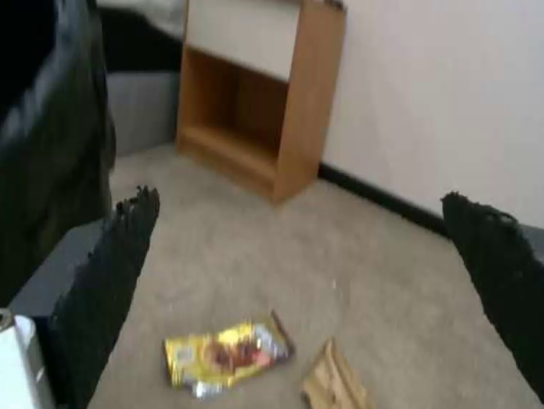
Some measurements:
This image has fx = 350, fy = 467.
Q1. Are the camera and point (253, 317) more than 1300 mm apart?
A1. nope

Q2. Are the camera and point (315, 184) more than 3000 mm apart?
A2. nope

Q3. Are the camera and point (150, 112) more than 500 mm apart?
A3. yep

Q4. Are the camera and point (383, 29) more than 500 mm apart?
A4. yep

